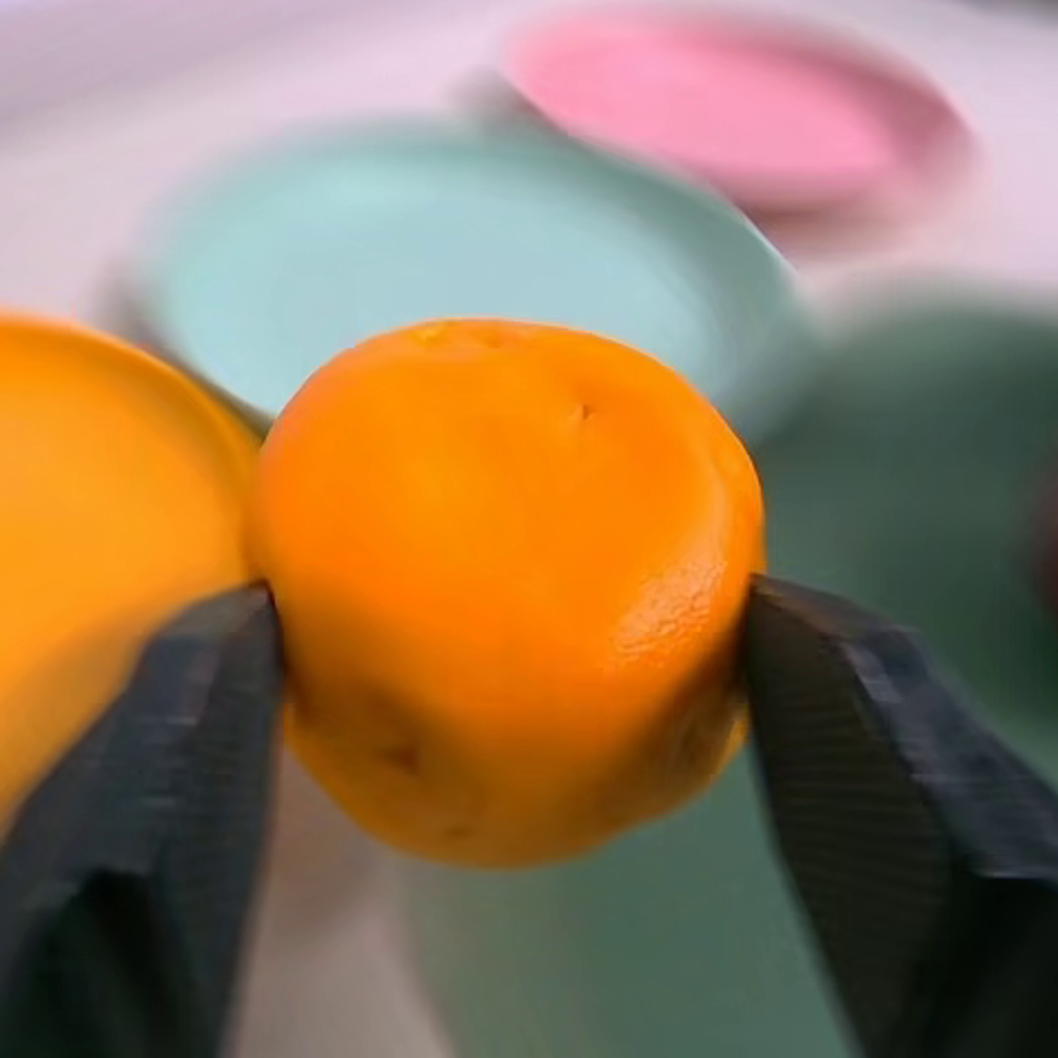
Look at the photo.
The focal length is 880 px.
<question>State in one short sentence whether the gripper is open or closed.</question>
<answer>The gripper is partly open, with its jaws closed around an object.</answer>
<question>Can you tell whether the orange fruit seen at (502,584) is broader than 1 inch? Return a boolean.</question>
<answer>true</answer>
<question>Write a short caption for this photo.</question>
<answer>Orange fruit above colourful plates</answer>
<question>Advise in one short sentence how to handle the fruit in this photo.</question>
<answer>Grip it gently but firmly so that its skin isn't bruised or punctured.</answer>
